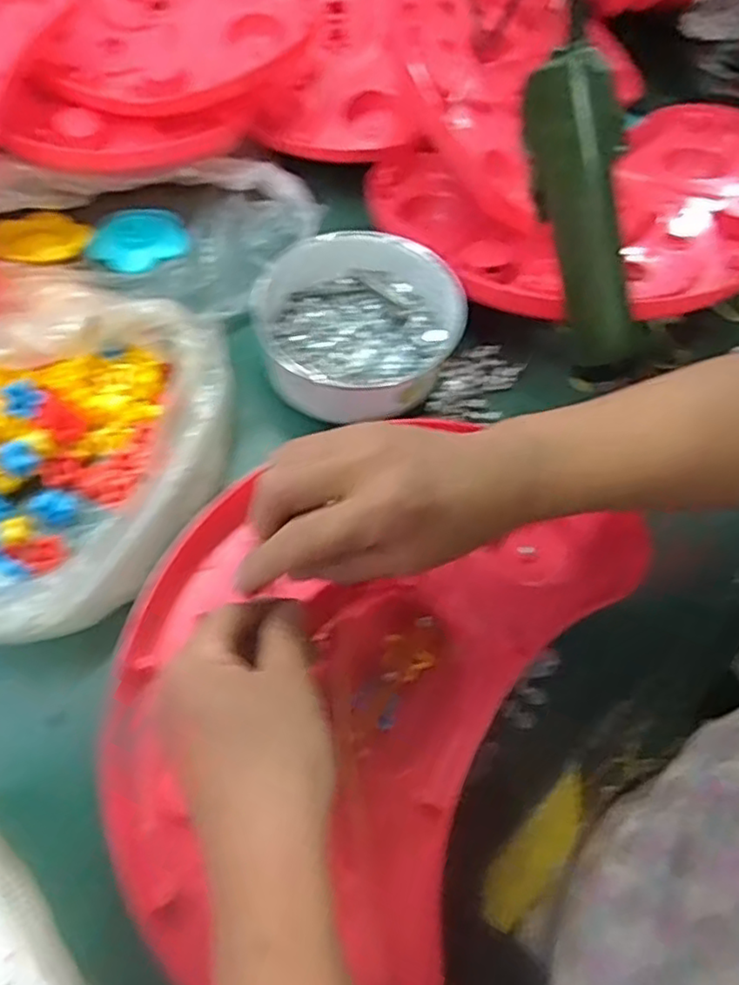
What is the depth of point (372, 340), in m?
0.469
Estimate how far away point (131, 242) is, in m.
0.559
